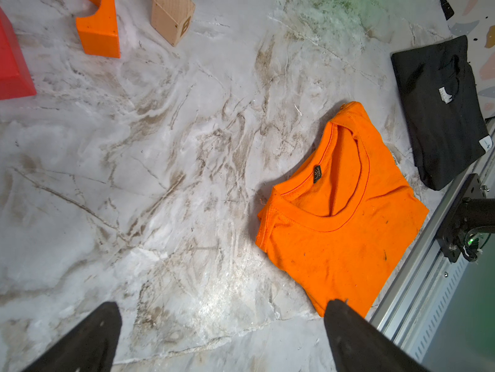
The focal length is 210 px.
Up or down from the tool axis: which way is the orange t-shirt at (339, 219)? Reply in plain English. Move the gripper down.
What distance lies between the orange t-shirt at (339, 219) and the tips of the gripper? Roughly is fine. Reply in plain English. About 0.25 metres from the orange t-shirt.
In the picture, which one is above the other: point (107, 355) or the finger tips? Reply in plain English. In the picture, the finger tips are above point (107, 355).
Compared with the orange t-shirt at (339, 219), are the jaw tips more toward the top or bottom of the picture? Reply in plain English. The jaw tips are closer to the bottom edge than the orange t-shirt at (339, 219).
